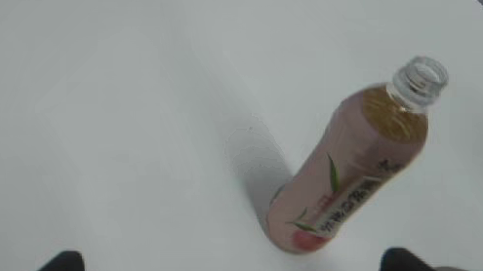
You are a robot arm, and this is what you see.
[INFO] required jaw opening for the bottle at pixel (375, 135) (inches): 2.1
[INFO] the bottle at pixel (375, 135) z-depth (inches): 12.2
